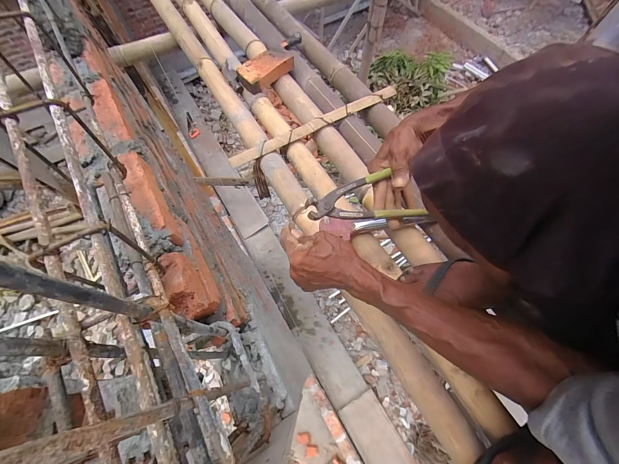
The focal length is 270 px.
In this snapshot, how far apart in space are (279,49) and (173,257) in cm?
77.1

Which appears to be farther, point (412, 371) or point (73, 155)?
point (412, 371)

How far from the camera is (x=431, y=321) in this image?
0.309 metres

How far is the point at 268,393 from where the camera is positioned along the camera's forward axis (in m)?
0.466

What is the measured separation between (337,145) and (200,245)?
42.2 centimetres

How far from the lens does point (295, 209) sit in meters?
0.607

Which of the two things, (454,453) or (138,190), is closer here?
(138,190)

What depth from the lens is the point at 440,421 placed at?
0.448 meters

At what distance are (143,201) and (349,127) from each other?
547mm

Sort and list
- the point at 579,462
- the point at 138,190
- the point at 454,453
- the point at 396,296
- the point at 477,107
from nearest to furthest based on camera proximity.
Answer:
the point at 477,107 < the point at 579,462 < the point at 396,296 < the point at 138,190 < the point at 454,453

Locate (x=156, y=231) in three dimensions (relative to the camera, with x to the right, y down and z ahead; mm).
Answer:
(-187, -1, 333)

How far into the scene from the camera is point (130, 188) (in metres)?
0.372

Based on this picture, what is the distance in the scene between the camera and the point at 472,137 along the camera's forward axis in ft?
0.506

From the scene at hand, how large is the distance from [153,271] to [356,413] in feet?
8.292

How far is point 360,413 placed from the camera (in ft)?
7.417

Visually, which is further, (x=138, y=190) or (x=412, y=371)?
(x=412, y=371)

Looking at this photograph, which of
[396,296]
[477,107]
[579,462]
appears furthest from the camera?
[396,296]

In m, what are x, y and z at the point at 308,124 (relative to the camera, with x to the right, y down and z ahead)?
(-0.002, -0.280, 0.705)

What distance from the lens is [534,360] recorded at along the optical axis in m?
0.275

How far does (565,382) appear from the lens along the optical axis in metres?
0.253

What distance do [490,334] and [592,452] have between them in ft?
0.353

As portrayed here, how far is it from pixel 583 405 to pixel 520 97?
25.2 cm

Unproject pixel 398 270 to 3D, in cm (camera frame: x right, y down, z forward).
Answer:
(18.3, 7.9, 55.2)
